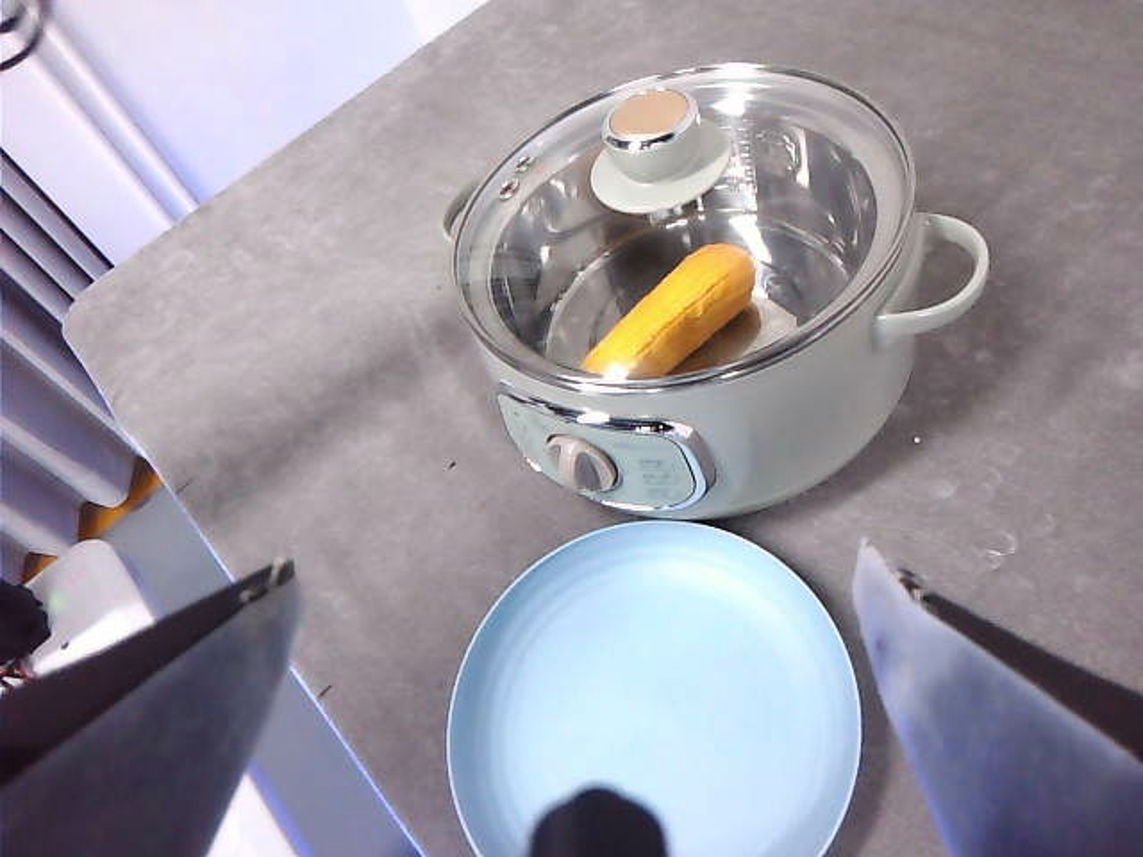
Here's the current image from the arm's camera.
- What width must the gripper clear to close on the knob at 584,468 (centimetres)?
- Approximately 3.8 cm.
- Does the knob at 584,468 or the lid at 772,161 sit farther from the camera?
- The lid.
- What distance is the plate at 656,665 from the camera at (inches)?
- Approximately 16.4 in.
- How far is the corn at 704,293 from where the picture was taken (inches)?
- Approximately 17.9 in.
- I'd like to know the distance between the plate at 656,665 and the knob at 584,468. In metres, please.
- Approximately 0.110 m.
